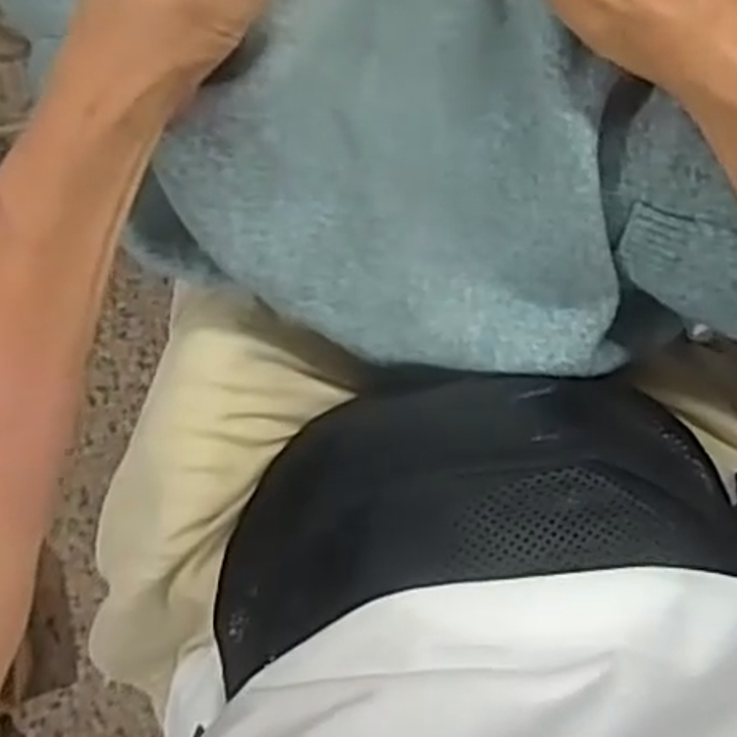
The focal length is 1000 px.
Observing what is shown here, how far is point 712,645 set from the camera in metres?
0.366

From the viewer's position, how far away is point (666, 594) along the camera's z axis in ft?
1.296

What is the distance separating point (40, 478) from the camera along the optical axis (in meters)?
0.394

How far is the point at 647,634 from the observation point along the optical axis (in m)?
0.381

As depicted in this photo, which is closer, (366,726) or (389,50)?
(366,726)

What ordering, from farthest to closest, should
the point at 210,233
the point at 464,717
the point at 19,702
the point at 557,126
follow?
1. the point at 19,702
2. the point at 210,233
3. the point at 557,126
4. the point at 464,717

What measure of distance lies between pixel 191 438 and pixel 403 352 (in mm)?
115

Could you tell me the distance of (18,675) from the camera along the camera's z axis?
4.204ft

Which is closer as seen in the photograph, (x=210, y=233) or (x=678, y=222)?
(x=678, y=222)

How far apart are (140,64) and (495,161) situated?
0.486 feet

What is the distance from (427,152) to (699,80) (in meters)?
0.129

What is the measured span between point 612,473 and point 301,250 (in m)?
0.175

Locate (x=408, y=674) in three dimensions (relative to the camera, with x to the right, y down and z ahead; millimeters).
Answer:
(17, 117, 391)

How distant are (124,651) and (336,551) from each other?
7.21 inches

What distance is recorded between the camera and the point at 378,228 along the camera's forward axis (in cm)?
46.5

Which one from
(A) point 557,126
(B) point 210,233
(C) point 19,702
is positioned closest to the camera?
(A) point 557,126

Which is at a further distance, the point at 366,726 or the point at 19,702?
the point at 19,702

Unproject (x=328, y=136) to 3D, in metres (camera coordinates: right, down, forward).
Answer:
(-0.016, -0.102, 0.443)

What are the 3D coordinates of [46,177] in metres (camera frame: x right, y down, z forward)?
(-0.110, -0.067, 0.368)

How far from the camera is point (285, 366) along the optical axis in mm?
523

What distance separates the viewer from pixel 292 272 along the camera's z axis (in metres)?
0.475

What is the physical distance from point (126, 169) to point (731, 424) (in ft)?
1.127

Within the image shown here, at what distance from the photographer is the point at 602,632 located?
0.388 m
